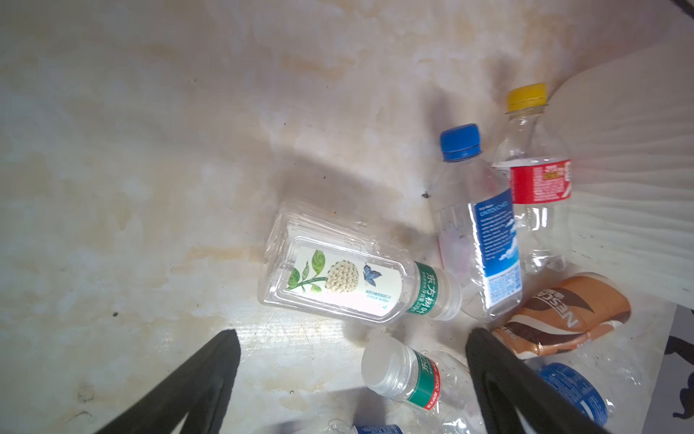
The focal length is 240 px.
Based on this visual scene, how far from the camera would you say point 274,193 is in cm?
19.0

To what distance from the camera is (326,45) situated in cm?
18.9

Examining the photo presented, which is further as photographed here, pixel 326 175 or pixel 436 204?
pixel 436 204

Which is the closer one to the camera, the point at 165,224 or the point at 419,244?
the point at 165,224

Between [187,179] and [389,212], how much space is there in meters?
0.162

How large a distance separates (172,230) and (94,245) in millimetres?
44

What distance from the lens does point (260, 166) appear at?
7.24 inches

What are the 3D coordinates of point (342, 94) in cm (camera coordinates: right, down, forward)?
(-0.7, -8.5, 19.7)

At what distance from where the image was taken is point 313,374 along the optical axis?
219 mm

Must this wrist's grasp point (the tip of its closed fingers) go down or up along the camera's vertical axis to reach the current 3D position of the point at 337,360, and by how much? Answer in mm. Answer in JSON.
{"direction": "down", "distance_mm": 83}

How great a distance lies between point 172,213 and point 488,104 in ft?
0.956

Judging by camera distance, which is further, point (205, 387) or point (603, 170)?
point (603, 170)

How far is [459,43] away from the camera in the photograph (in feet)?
0.738

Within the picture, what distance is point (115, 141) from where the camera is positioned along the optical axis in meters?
0.155

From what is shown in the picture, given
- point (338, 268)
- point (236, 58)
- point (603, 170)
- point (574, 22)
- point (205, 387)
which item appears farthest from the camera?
point (574, 22)

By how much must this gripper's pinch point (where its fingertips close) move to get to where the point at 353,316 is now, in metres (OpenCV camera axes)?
(0.003, 0.018, 0.069)

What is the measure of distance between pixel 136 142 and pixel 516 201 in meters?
0.296

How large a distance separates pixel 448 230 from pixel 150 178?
0.763 ft

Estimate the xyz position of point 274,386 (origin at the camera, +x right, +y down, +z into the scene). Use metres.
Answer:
(-0.066, 0.145, 0.209)

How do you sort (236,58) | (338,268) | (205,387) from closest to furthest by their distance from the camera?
1. (205,387)
2. (338,268)
3. (236,58)

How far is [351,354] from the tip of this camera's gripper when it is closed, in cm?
15.7

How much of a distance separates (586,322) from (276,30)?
38.3 cm

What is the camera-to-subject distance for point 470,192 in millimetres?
191

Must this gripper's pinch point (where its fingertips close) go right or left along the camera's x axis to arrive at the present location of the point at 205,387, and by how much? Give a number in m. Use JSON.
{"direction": "left", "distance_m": 0.045}

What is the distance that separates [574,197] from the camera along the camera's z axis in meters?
0.226

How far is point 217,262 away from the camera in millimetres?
183

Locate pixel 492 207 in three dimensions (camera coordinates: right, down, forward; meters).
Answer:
(0.110, 0.000, 0.189)
